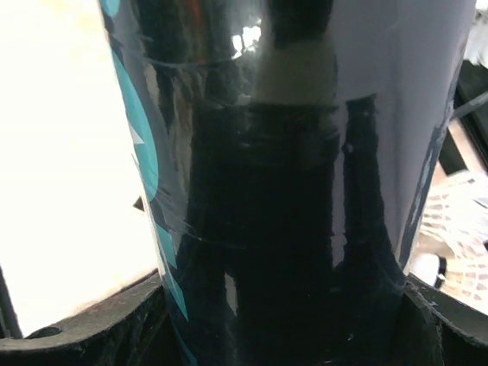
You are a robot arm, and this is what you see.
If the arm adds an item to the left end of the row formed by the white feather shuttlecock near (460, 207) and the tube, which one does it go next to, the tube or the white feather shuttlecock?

the tube

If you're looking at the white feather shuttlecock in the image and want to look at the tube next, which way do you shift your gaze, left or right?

left

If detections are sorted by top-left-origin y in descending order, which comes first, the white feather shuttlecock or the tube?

the white feather shuttlecock

